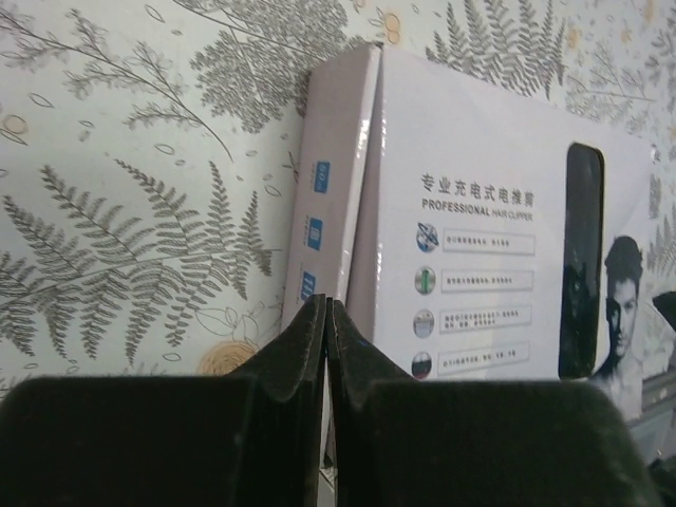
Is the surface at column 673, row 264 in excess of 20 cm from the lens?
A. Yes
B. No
A
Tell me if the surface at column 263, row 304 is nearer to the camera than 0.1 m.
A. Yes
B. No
B
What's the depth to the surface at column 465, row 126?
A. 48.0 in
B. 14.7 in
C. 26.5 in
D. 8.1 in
D
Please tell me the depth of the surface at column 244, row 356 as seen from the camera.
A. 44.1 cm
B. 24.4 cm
B
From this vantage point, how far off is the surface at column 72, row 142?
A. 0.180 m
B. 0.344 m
A
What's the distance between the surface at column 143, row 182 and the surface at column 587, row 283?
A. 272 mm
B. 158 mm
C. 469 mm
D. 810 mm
A
